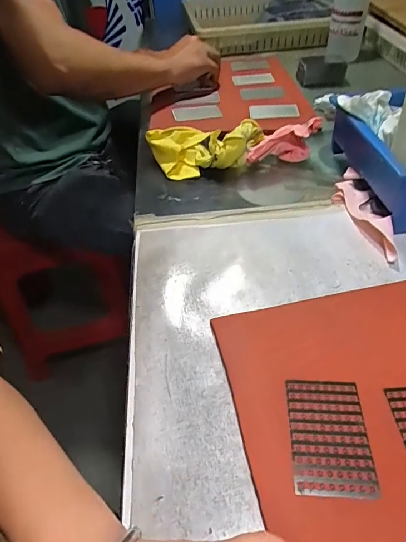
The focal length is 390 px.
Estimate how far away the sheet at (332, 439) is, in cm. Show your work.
Edges: (332, 381), (332, 497)
Physical size ≈ 8.5 cm
Size in pixels = 497 - 381 = 116 px
Distance = focal length · physical size / size in pixels = 390 · 8.5 / 116 = 28.6 cm
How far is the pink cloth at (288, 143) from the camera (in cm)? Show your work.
Edges: (249, 150), (321, 128)
Physical size ≈ 11.0 cm
Size in pixels = √((321 - 249)² + (150 - 128)²) = 75 px
Distance = focal length · physical size / size in pixels = 390 · 11.0 / 75 = 57.2 cm
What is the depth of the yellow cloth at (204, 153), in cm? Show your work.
Edges: (150, 150), (264, 137)
Physical size ≈ 16.8 cm
Size in pixels = √((264 - 150)² + (150 - 137)²) = 115 px
Distance = focal length · physical size / size in pixels = 390 · 16.8 / 115 = 57.0 cm
